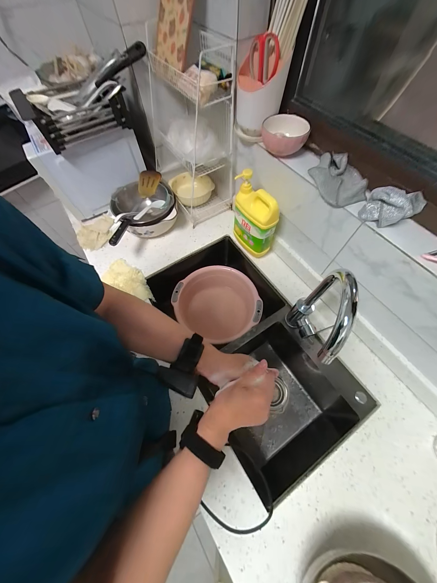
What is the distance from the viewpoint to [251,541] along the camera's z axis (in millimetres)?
424

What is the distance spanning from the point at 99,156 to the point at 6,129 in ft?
1.45

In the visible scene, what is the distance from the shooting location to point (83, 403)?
226mm

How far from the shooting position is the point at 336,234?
0.51 metres

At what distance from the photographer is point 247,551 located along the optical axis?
0.42 m

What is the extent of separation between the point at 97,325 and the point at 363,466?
0.63 meters

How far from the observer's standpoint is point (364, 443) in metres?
0.49

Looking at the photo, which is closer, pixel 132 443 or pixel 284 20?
pixel 132 443

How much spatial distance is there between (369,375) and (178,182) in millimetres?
936

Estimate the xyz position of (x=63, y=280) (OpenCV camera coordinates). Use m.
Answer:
(-0.175, -0.013, 0.237)

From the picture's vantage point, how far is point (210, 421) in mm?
323

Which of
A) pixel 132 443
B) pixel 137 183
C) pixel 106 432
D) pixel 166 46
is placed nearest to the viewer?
pixel 106 432

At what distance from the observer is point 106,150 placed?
2.248 ft

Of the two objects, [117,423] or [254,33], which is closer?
[117,423]

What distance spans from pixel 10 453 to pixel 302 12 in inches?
31.38

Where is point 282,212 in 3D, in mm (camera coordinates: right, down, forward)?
(194, -239, 629)

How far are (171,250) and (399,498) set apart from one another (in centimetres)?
86.9

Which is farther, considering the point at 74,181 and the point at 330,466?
the point at 74,181

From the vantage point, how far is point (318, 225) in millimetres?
553

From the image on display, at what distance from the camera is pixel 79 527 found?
180mm

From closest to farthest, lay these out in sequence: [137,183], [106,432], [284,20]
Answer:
[106,432] → [284,20] → [137,183]

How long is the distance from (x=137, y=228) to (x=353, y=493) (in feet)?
2.97

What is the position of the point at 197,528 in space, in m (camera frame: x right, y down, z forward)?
(-0.101, 1.169, 1.031)
